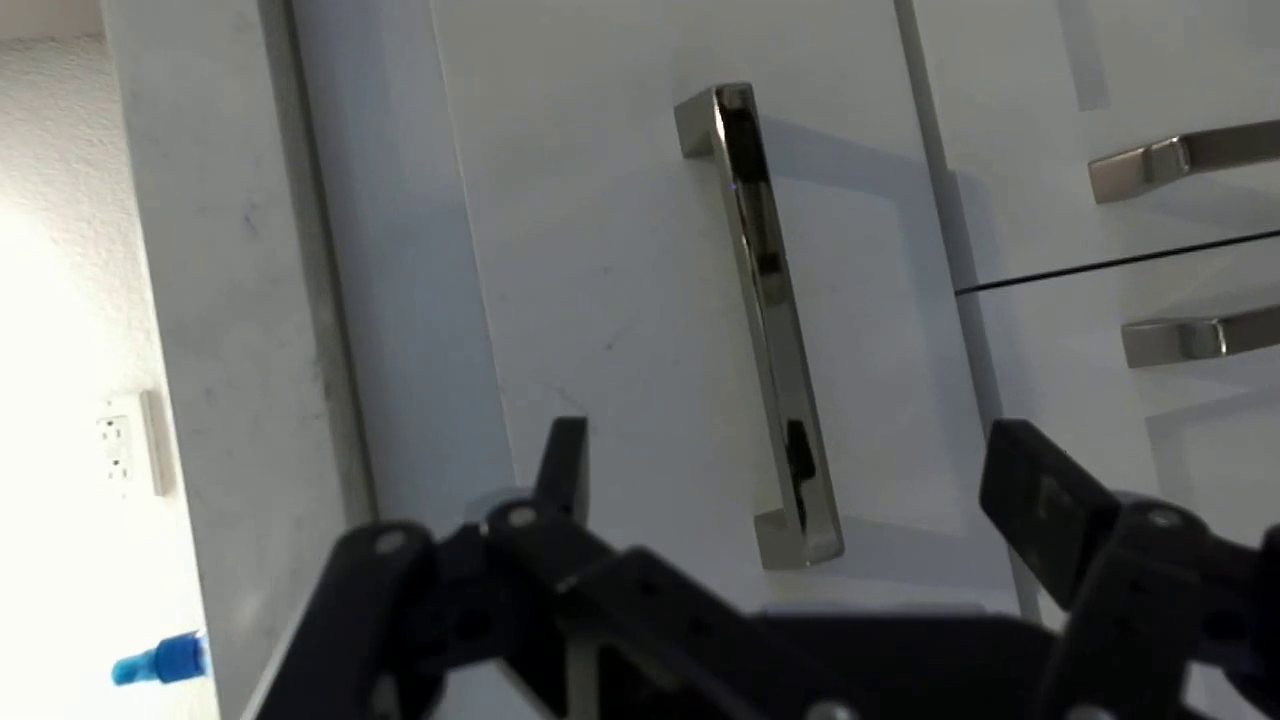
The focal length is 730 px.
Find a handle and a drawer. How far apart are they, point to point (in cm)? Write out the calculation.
Handle: pixel (717, 121), depth ≈ 20.9 cm
Drawer: pixel (1073, 81), depth ≈ 26.9 cm
Offset across the image ≈ 14.0 cm
Depth offset = 26.9 − 20.9 = 6.0 cm
Straight-line distance = √(offset across the image² + depth offset²) = √(14.0² + 6.0²) = 15.2 cm
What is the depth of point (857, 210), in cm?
24.7
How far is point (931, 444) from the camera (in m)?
0.24
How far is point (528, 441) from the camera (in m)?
0.22
